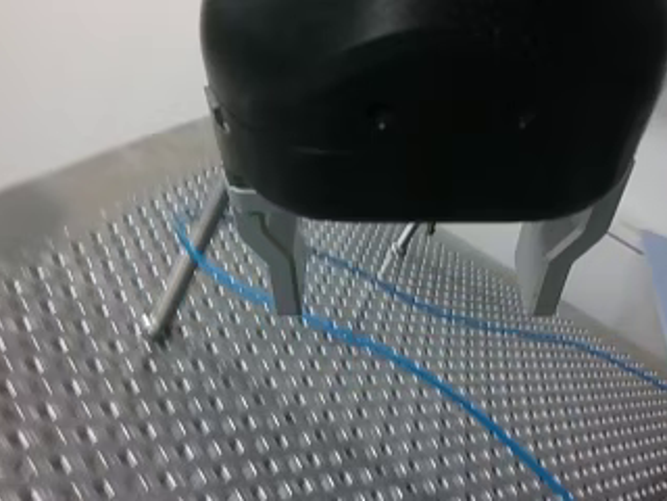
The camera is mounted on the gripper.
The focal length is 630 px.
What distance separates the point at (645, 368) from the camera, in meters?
0.74 m from the camera.
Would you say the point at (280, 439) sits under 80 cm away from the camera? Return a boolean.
true
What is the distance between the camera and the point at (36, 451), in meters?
Estimated at 0.27 m.
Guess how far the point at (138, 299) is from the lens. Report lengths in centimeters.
About 38 cm.
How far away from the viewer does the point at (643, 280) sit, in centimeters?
Estimated at 122 cm.
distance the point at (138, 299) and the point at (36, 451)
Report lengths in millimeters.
~127 mm
